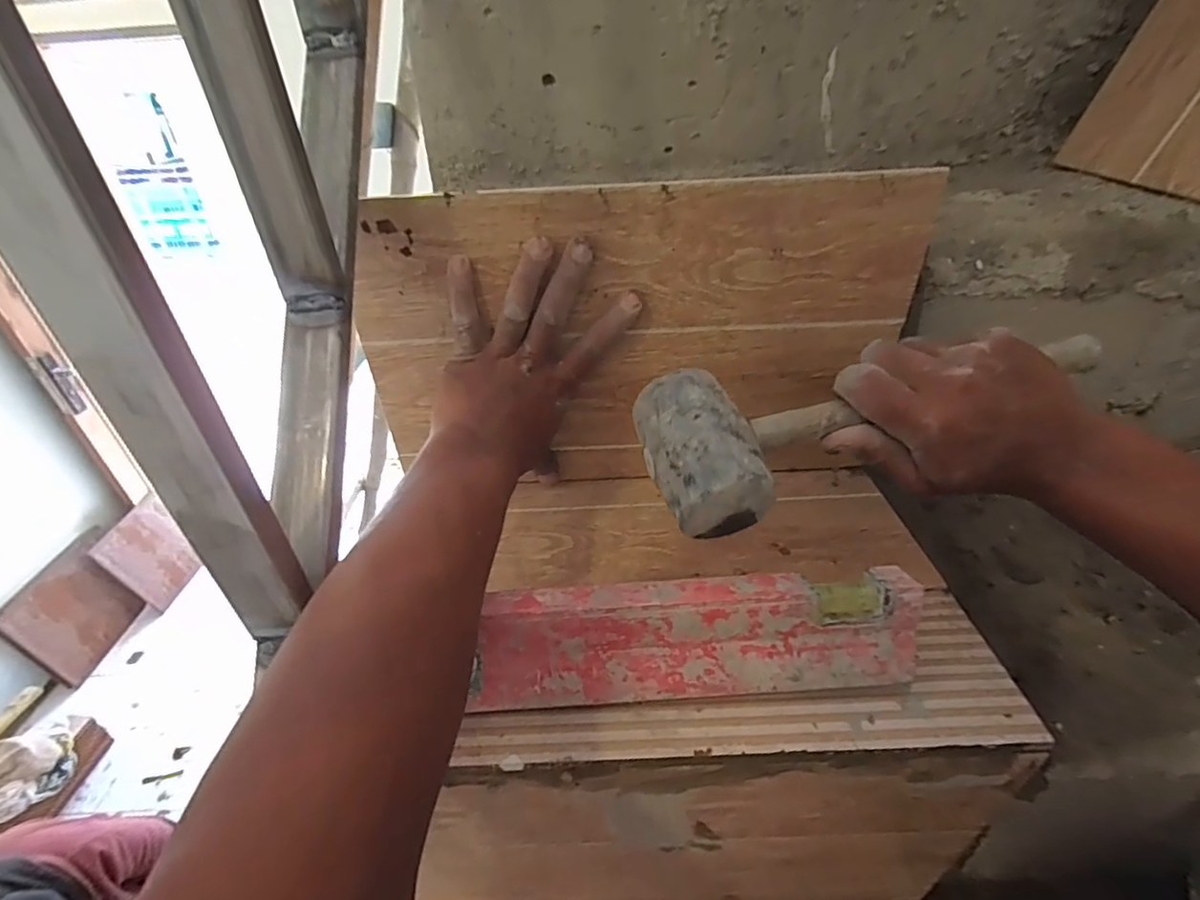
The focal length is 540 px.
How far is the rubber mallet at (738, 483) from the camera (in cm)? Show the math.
Edge pixels: (630, 409), (1091, 368)
Actual size ≈ 27.5 cm
Size in the image = √((1091 − 630)² + (409 − 368)²) = 463 px
Depth = focal length × actual size ÷ size in the image = 540 × 27.5 ÷ 463 = 32.1 cm
